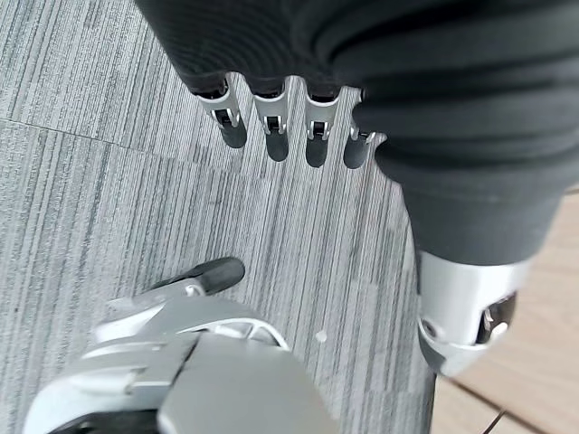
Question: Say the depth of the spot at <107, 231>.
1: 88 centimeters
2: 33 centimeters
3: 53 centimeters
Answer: 3

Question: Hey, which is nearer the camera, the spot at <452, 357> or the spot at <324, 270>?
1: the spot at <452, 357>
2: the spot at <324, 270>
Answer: 1

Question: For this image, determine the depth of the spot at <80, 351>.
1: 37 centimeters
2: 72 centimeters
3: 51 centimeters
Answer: 3

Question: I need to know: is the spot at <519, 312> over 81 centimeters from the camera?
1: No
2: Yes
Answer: 1

